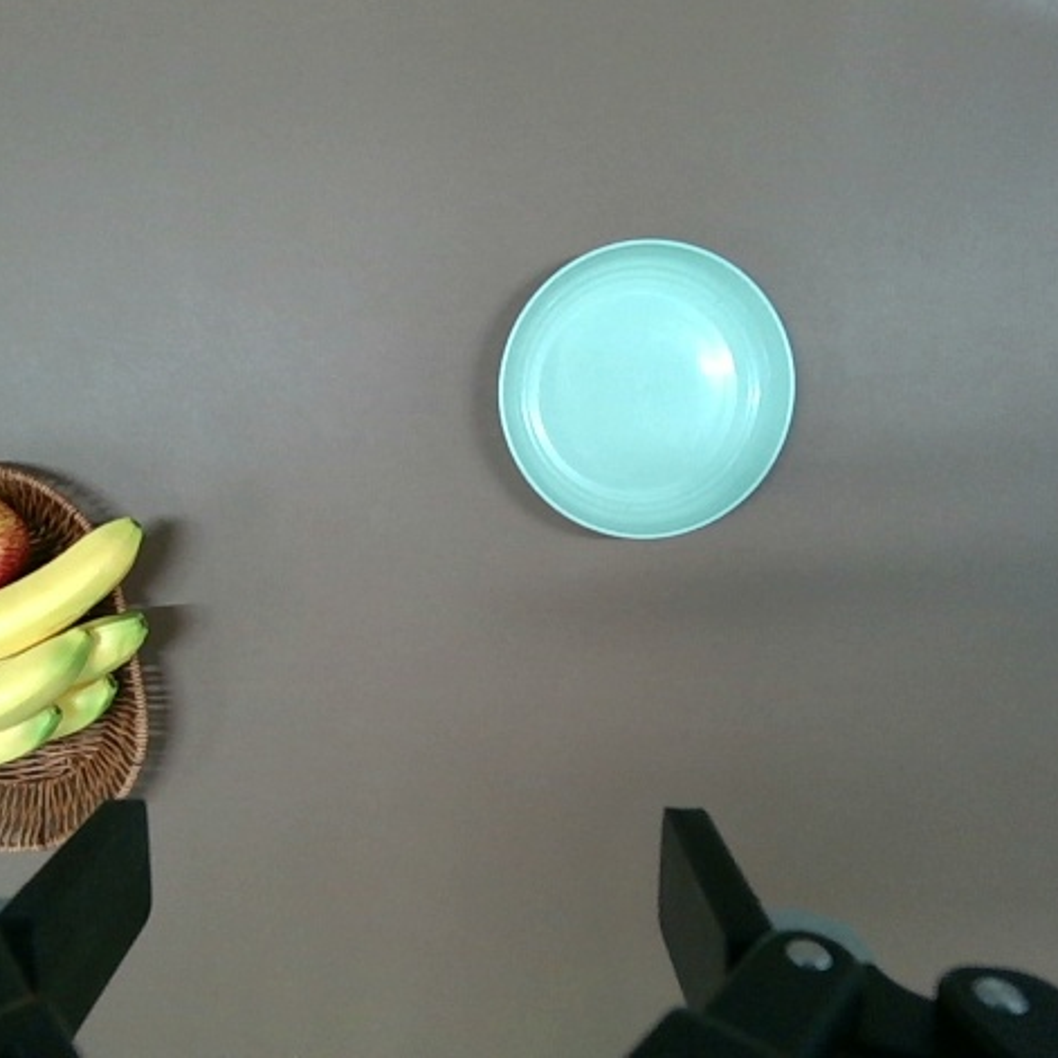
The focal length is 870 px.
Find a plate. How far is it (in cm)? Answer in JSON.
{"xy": [645, 374], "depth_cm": 59.9}
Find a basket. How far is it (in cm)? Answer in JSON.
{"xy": [21, 805], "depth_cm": 63.3}
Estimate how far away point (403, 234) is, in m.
0.59
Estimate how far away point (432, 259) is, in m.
0.59
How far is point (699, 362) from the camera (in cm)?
59.8
